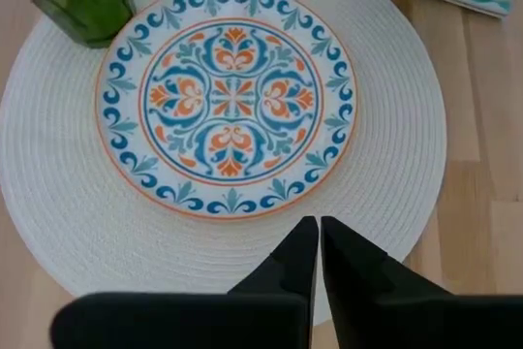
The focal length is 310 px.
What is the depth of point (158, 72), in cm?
26.2
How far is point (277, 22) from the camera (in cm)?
27.7
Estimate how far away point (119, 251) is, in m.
0.23
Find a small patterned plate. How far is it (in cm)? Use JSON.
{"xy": [229, 103], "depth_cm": 26.1}
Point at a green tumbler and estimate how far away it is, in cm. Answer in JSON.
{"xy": [83, 17], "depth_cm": 24.0}
